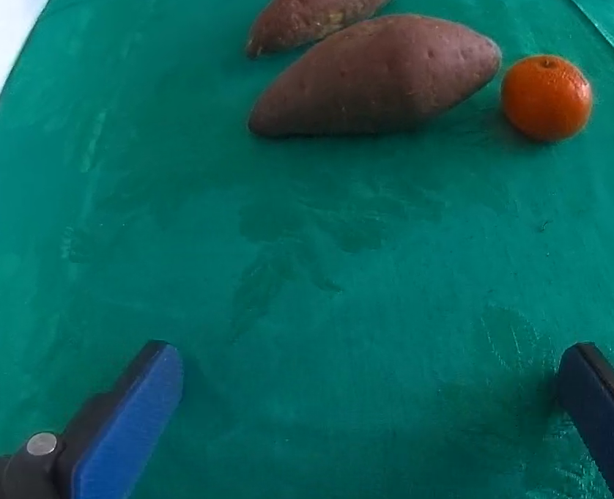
estimated depth of the orange at 546,97 (cm): 12.6
real distance pixel 49,363 to the orange at 546,97 (cm): 18.0
pixel 49,363 distance to camera (cm): 12.3
estimated depth of pixel 260,446 (cm): 10.5
pixel 414,412 distance to camera (cm): 10.5
